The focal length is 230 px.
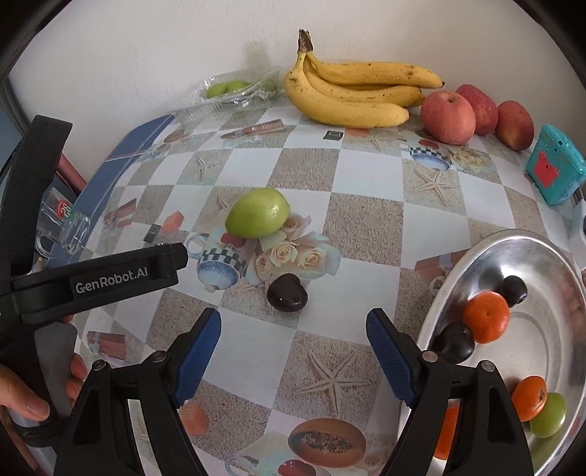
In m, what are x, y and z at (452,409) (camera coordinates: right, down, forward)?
(0.100, 0.099, 0.086)

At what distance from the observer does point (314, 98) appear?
0.768 feet

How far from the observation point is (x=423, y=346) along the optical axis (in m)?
0.101

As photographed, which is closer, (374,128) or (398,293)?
(398,293)

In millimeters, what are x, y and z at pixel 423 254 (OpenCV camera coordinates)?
(105, 2, 157)

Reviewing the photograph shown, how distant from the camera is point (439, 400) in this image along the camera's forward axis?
44 mm

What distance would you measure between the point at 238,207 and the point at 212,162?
0.436 ft

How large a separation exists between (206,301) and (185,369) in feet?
0.383

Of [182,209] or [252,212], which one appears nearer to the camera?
[252,212]

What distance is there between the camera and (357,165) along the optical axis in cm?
20.9

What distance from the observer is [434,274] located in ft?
0.486

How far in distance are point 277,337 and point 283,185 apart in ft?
0.469

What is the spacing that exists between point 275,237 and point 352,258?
6.7cm

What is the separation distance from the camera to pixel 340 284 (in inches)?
6.41

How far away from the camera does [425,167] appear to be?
19.2cm

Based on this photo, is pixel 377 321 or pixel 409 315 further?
pixel 409 315

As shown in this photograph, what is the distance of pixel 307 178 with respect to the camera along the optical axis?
8.42 inches

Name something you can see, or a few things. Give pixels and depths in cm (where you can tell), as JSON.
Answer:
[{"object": "dark fruit", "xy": [286, 293], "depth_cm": 14.8}, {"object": "tray", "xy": [528, 329]}]
